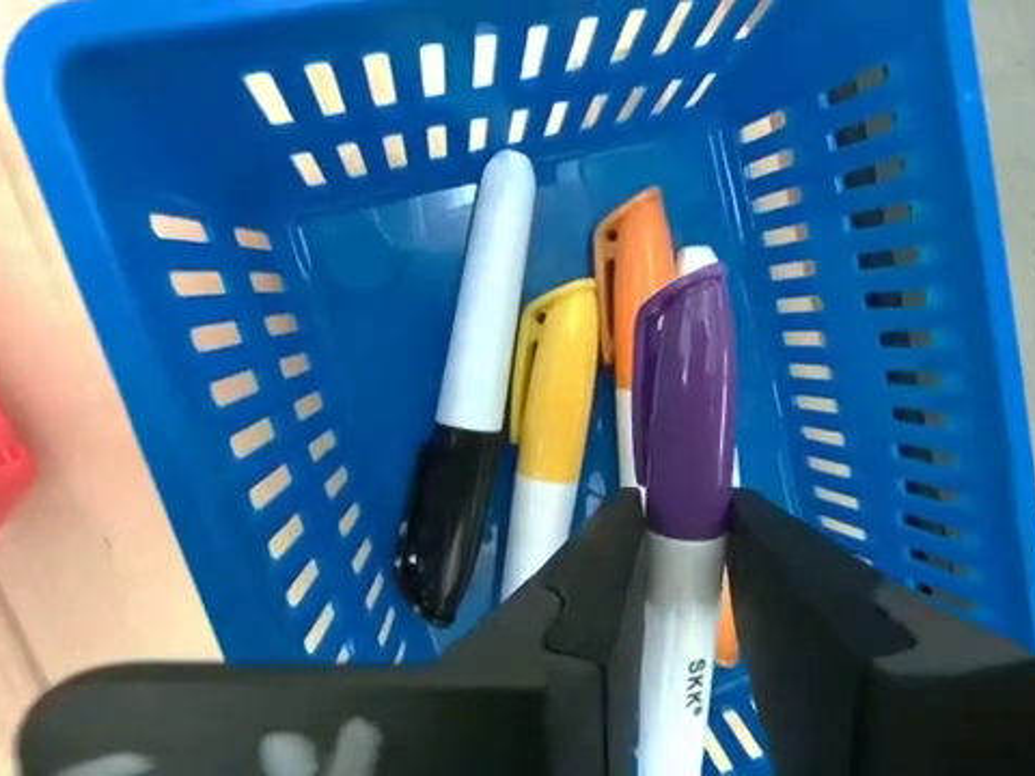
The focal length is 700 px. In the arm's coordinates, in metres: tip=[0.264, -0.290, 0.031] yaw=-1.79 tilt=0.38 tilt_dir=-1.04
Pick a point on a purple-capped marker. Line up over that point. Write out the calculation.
Purple-capped marker: pixel (678, 410)
Going straight down, the gripper lands at: (683, 510)
Error right in the picture: about -0.005 m
Error up in the picture: about 0.017 m
Picture right, in the arm's axes = (cos(yaw), sin(yaw)) = (cos(-1.79), sin(-1.79)) = (-0.217, -0.976)
Picture up, in the arm's axes = (-sin(yaw), cos(yaw)) = (0.976, -0.217)
Move = error right * picture right + error up * picture up = -0.005 * (-0.217, -0.976) + 0.017 * (0.976, -0.217) = (0.018, 0.001) m
Target = tip + move = (0.264, -0.290) + (0.018, 0.001) = (0.282, -0.289) m
Distance to move = sqrt(0.018^2 + 0.001^2) = 0.018 m
Lined up already (within 0.02 m)? 0.018 < 0.02, so yes
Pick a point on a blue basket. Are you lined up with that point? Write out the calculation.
Blue basket: pixel (906, 281)
Going straight down, the gripper lands at: (683, 510)
Error right in the picture: about 0.040 m
Error up in the picture: about 0.036 m
Picture right, in the arm's axes = (cos(yaw), sin(yaw)) = (cos(-1.79), sin(-1.79)) = (-0.217, -0.976)
Picture up, in the arm's axes = (-sin(yaw), cos(yaw)) = (0.976, -0.217)
Move = error right * picture right + error up * picture up = 0.040 * (-0.217, -0.976) + 0.036 * (0.976, -0.217) = (0.026, -0.047) m
Target = tip + move = (0.264, -0.290) + (0.026, -0.047) = (0.290, -0.337) m
Distance to move = sqrt(0.026^2 + (-0.047)^2) = 0.054 m
Lined up (within 0.02 m)? 0.054 >= 0.02, so no
